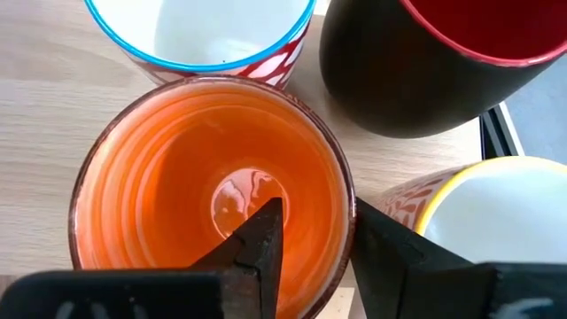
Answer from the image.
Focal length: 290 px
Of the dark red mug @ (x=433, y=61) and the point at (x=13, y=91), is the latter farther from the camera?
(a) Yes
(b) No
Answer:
a
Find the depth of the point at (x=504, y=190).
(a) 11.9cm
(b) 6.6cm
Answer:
a
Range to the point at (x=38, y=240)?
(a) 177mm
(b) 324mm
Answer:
a
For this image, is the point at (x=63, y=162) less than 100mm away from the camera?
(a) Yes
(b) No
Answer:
b
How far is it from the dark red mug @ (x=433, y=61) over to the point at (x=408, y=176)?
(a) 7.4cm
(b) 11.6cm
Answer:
b
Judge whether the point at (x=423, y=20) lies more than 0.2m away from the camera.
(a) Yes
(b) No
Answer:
b
